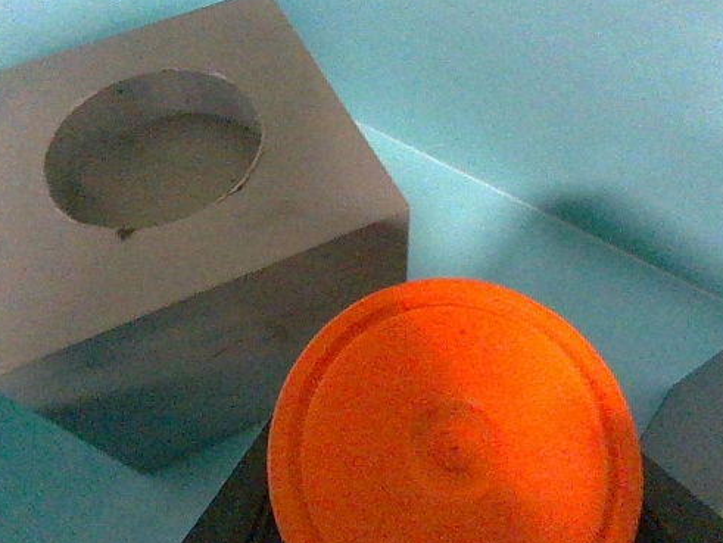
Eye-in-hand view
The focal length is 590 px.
Q1. Guess how far pixel (601, 217) is from the lens.
a. 10 cm b. 22 cm c. 5 cm d. 2 cm
A1. b

Q2. Guess how far pixel (692, 31) is from the lens.
a. 8 cm b. 16 cm
A2. b

Q3. Guess how far pixel (239, 136) is from the lens.
a. 28 cm b. 51 cm c. 91 cm d. 16 cm
A3. d

Q4. Guess how far pixel (292, 492) is from the lens.
a. 7 cm b. 2 cm c. 4 cm d. 13 cm
A4. a

Q5. Guess how far pixel (267, 164) is from the lens.
a. 3 cm b. 2 cm c. 14 cm d. 7 cm
A5. c

Q6. Guess how far pixel (418, 5) is from the lens.
a. 8 cm b. 12 cm c. 20 cm d. 33 cm
A6. c

Q7. Depth of pixel (561, 517) from the viewer?
a. 7 cm b. 5 cm c. 16 cm d. 10 cm
A7. a

Q8. How far off is pixel (561, 517) from pixel (601, 217)?
a. 17 cm b. 168 cm c. 37 cm d. 79 cm
A8. a

